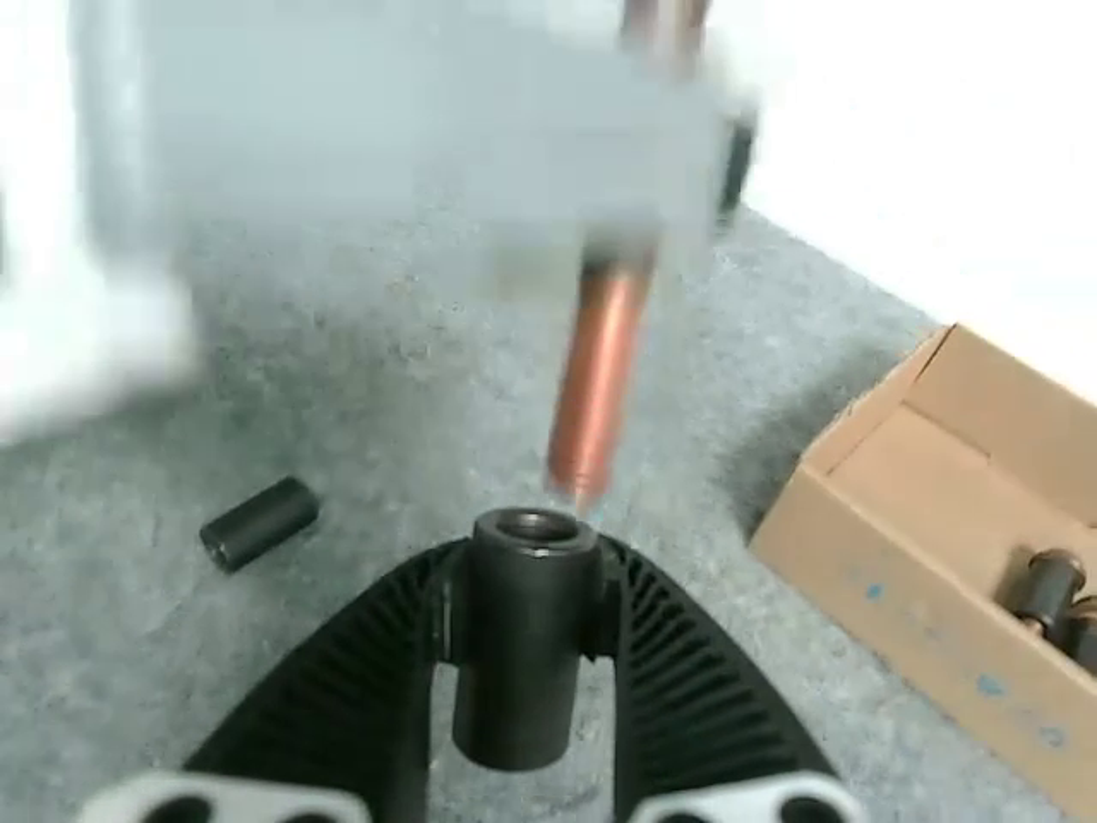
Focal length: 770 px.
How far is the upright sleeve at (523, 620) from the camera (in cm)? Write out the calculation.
Real size ≈ 4.1 cm
Endpoints: (523, 508), (523, 770)
Size in the image = 770 - 508 = 262 px
Depth = focal length · real size / size in the image = 770 · 4.1 / 262 = 12.0 cm
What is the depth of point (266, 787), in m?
0.07
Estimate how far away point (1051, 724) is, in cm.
24.1
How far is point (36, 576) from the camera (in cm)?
23.3
